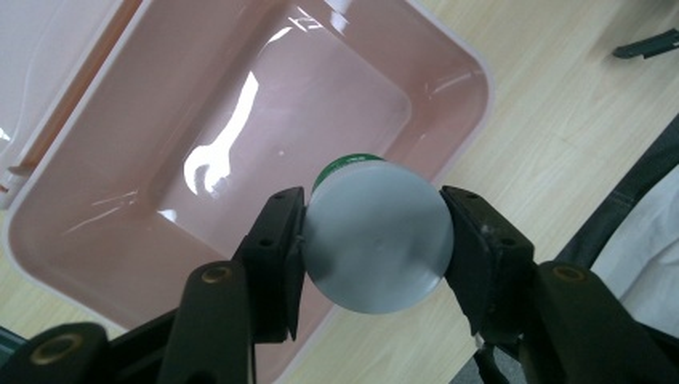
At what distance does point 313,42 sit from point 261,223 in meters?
0.23

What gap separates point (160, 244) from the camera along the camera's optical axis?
26.7cm

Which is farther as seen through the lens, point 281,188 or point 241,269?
point 281,188

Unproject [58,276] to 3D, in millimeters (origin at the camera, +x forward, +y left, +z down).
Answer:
(182, 149, 44)

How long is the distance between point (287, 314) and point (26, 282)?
0.34m

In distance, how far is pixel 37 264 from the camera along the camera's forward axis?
177 mm

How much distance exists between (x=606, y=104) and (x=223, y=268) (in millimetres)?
361

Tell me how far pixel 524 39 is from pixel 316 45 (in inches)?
6.83

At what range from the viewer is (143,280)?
220 millimetres

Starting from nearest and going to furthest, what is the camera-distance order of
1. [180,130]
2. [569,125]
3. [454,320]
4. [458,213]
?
[458,213]
[180,130]
[569,125]
[454,320]

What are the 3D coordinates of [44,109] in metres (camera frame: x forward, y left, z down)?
(0.272, 0.233, -0.065)

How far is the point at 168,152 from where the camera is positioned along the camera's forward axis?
0.28 metres

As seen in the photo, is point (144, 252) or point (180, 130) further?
point (180, 130)

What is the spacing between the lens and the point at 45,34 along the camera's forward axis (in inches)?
10.19

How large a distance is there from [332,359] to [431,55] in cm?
28.1

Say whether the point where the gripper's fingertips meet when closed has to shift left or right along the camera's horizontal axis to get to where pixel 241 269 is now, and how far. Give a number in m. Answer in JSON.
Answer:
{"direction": "left", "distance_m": 0.029}

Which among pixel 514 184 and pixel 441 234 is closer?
pixel 441 234

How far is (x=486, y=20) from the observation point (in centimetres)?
28.2

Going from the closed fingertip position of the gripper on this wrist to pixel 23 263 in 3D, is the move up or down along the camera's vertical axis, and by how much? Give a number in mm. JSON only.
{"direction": "down", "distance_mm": 28}

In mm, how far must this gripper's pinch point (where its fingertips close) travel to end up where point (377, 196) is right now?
25

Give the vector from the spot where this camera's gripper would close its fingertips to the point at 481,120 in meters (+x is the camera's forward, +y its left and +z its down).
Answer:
(0.056, -0.060, -0.042)

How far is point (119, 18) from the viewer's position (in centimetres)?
16.8

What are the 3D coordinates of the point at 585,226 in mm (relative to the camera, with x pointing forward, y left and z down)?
(379, -270, 37)

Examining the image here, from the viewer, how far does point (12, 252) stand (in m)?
0.17

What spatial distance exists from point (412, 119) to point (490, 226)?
22.3 centimetres

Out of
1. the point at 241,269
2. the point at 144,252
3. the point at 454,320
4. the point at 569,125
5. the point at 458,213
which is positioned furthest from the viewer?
the point at 454,320

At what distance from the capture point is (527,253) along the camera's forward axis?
7.2 cm
